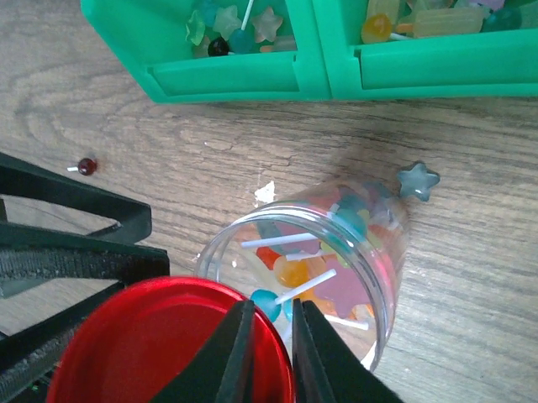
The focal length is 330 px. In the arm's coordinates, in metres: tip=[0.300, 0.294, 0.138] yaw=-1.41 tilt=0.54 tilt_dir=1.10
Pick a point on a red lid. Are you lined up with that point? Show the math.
Red lid: pixel (143, 336)
Spot straight below the gripper: (272, 319)
Offset right in the picture ≈ -0.035 m
Offset up in the picture ≈ -0.005 m
Picture right, in the arm's axes = (cos(yaw), sin(yaw)) = (cos(-1.41), sin(-1.41)) = (0.160, -0.987)
Picture up, in the arm's axes = (-sin(yaw), cos(yaw)) = (0.987, 0.160)
Move = offset right × picture right + offset up × picture up = -0.035 × (0.160, -0.987) + (-0.005) × (0.987, 0.160) = (-0.011, 0.034) m
New position = tip + move = (0.300, 0.294) + (-0.011, 0.034) = (0.289, 0.328) m
Distance to move = √((-0.011)² + 0.034²) = 0.036 m
Lined up (within 0.02 m)? 0.036 ≥ 0.02, so no
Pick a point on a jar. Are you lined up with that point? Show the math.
Jar: pixel (345, 226)
Spot straight below the gripper: (272, 319)
Offset right in the picture ≈ 0.013 m
Offset up in the picture ≈ 0.024 m
Picture right, in the arm's axes = (cos(yaw), sin(yaw)) = (cos(-1.41), sin(-1.41)) = (0.160, -0.987)
Picture up, in the arm's axes = (-sin(yaw), cos(yaw)) = (0.987, 0.160)
Move = offset right × picture right + offset up × picture up = 0.013 × (0.160, -0.987) + 0.024 × (0.987, 0.160) = (0.026, -0.009) m
New position = tip + move = (0.300, 0.294) + (0.026, -0.009) = (0.326, 0.285) m
Distance to move = √(0.026² + (-0.009)²) = 0.028 m
Lined up (within 0.02 m)? 0.028 ≥ 0.02, so no
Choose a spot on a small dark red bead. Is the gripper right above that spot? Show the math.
Small dark red bead: pixel (87, 165)
Spot straight below the gripper: (272, 319)
Offset right in the picture ≈ -0.233 m
Offset up in the picture ≈ 0.040 m
Picture right, in the arm's axes = (cos(yaw), sin(yaw)) = (cos(-1.41), sin(-1.41)) = (0.160, -0.987)
Picture up, in the arm's axes = (-sin(yaw), cos(yaw)) = (0.987, 0.160)
Move = offset right × picture right + offset up × picture up = -0.233 × (0.160, -0.987) + 0.040 × (0.987, 0.160) = (0.002, 0.236) m
New position = tip + move = (0.300, 0.294) + (0.002, 0.236) = (0.302, 0.530) m
Distance to move = √(0.002² + 0.236²) = 0.236 m
Lined up (within 0.02 m)? 0.236 ≥ 0.02, so no
